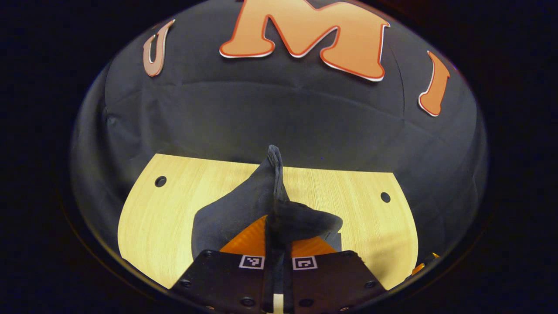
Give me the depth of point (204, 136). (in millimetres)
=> Estimated at 424 millimeters.
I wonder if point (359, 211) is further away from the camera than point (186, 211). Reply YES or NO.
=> YES
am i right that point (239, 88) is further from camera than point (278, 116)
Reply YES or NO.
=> NO
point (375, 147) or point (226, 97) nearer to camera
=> I'd say point (226, 97).
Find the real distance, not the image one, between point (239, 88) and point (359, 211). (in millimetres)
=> About 549 millimeters apart.
